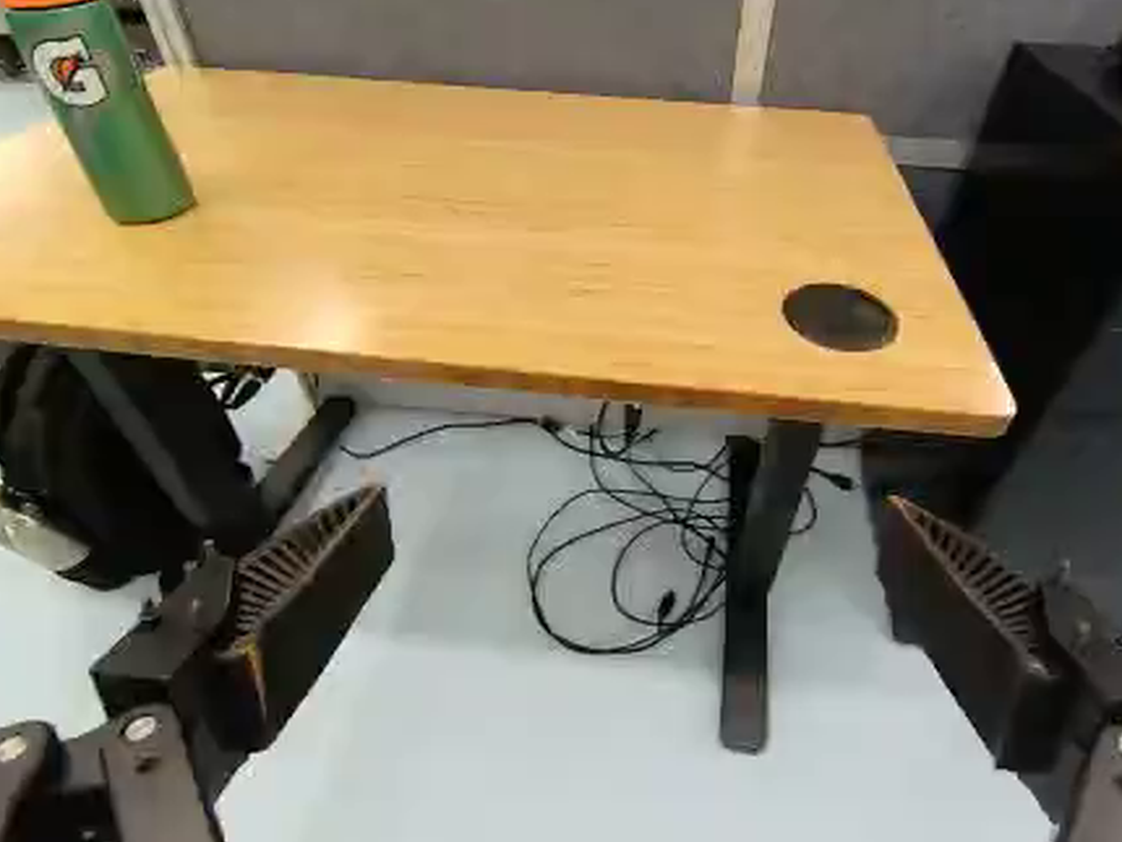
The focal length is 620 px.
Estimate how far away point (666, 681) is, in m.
0.939
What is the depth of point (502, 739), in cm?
87.7
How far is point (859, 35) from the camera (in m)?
0.853
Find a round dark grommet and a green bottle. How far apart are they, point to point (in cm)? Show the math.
Round dark grommet: at (838, 316), depth ≈ 51.8 cm
Green bottle: at (63, 22), depth ≈ 47.8 cm
Offset across the image ≈ 66.1 cm
Depth offset = 51.8 − 47.8 = 4.0 cm
Total distance = √(offset across the image² + depth offset²) = √(66.1² + 4.0²) = 66.2 cm
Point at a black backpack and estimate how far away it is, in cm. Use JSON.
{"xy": [74, 470], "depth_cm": 89.7}
